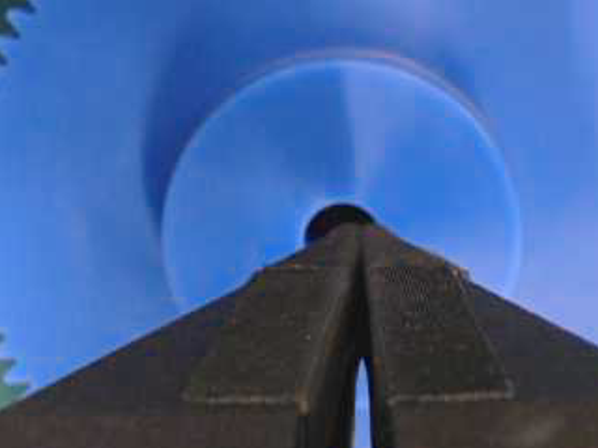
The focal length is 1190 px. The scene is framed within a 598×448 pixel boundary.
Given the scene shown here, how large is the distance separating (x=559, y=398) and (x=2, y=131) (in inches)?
4.95

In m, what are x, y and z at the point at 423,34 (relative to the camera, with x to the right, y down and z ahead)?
(0.020, -0.030, 0.189)

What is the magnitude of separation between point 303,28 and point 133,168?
0.036 metres

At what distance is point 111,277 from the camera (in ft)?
0.660

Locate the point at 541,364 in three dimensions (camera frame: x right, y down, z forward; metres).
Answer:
(0.021, 0.012, 0.104)

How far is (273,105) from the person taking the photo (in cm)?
18.5

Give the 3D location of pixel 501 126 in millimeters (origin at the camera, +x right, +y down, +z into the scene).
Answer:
(33, -16, 191)

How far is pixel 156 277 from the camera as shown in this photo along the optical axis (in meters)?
0.201

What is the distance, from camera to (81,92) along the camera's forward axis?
0.637 ft

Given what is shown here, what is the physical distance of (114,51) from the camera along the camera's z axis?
0.192 meters

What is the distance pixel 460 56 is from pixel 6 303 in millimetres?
86

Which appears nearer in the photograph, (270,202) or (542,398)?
(542,398)

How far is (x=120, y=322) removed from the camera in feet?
0.666

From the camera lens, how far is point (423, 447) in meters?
0.093

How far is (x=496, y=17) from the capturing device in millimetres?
188

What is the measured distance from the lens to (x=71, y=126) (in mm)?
196

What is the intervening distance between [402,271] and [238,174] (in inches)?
2.23

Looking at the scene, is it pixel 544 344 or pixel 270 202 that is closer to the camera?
pixel 544 344

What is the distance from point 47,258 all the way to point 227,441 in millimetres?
115

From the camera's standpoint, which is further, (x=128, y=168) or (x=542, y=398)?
(x=128, y=168)
